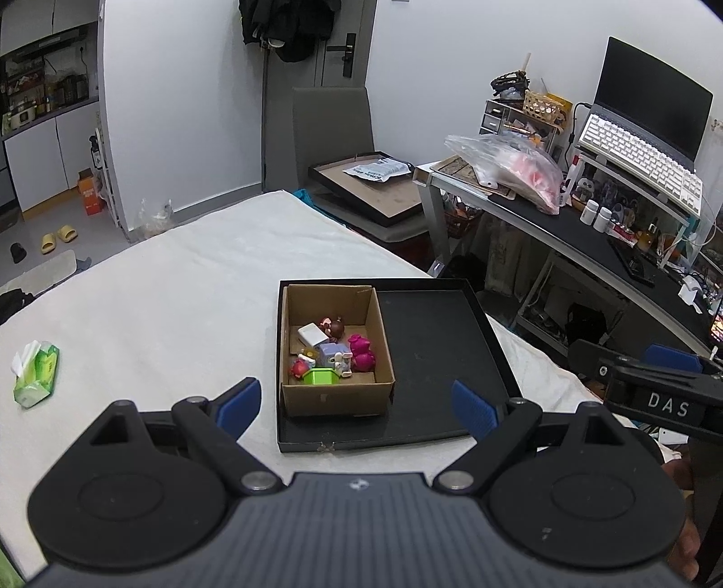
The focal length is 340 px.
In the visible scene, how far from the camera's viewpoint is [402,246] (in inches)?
37.67

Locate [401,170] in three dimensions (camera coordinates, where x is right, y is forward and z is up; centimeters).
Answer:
(15.9, 114.3, 47.3)

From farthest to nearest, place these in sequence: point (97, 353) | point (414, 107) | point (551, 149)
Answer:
point (414, 107)
point (551, 149)
point (97, 353)

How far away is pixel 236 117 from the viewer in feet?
5.131

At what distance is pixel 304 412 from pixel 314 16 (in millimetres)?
1490

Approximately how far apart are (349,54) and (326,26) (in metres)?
0.194

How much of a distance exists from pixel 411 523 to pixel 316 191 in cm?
115.8

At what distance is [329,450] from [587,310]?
0.920 meters

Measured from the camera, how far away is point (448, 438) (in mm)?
471

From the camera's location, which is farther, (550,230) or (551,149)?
(551,149)

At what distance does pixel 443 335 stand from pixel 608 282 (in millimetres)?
349

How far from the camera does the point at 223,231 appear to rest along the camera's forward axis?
82.3 centimetres

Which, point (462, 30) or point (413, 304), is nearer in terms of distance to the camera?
point (413, 304)

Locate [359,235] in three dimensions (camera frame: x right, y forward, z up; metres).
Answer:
(0.006, 0.854, 0.169)

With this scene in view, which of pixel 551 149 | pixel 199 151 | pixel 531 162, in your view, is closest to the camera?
pixel 531 162

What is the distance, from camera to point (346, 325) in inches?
24.08

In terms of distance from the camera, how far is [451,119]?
3.299 ft

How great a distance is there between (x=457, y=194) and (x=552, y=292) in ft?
1.868

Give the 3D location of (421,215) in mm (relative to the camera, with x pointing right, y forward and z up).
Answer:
(210, 1062, 279)

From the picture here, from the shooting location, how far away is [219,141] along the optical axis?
1583 millimetres

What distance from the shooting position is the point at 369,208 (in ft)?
3.098

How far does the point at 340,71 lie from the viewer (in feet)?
3.969

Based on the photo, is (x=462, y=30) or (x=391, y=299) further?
(x=462, y=30)
